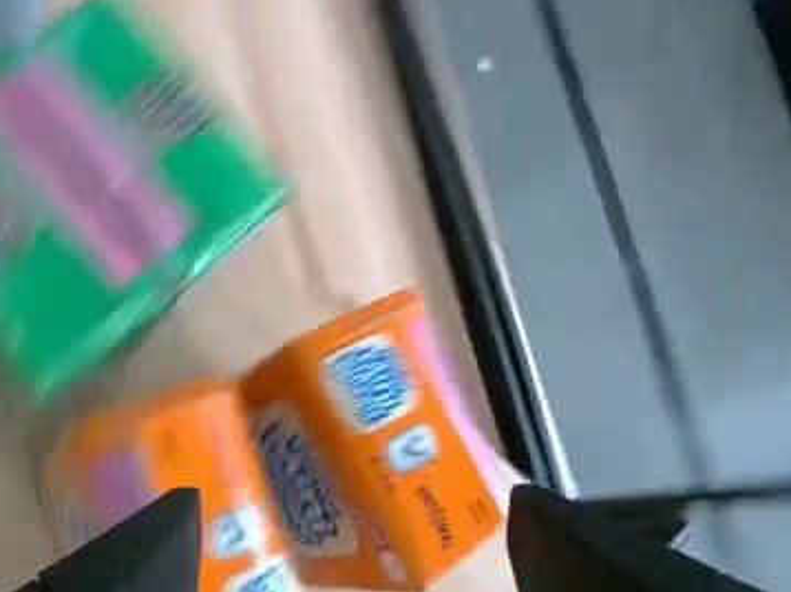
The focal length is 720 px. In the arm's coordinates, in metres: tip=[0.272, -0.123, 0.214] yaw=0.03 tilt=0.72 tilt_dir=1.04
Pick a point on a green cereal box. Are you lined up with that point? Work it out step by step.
Green cereal box: at (49, 184)
Going straight down, the gripper lands at: (238, 531)
Error right in the image ≈ -0.046 m
Error up in the image ≈ 0.075 m
Image right, in the arm's axes = (cos(yaw), sin(yaw)) = (cos(0.03), sin(0.03)) = (1.000, 0.030)
Image up, in the arm's axes = (-sin(yaw), cos(yaw)) = (-0.030, 1.000)
Move = error right · image right + error up · image up = -0.046 · (1.000, 0.030) + 0.075 · (-0.030, 1.000) = (-0.048, 0.074) m
Target = tip + move = (0.272, -0.123) + (-0.048, 0.074) = (0.224, -0.049) m
Length of the move = √((-0.048)² + 0.074²) = 0.088 m
Lined up (within 0.02 m)? 0.088 ≥ 0.02, so no
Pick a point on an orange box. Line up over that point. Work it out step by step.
Orange box: at (363, 431)
Going straight down, the gripper lands at: (238, 531)
Error right in the image ≈ 0.034 m
Error up in the image ≈ 0.026 m
Image right, in the arm's axes = (cos(yaw), sin(yaw)) = (cos(0.03), sin(0.03)) = (1.000, 0.030)
Image up, in the arm's axes = (-sin(yaw), cos(yaw)) = (-0.030, 1.000)
Move = error right · image right + error up · image up = 0.034 · (1.000, 0.030) + 0.026 · (-0.030, 1.000) = (0.033, 0.027) m
Target = tip + move = (0.272, -0.123) + (0.033, 0.027) = (0.305, -0.096) m
Length of the move = √(0.033² + 0.027²) = 0.043 m
Lined up before moving (within 0.02 m)? 0.043 ≥ 0.02, so no
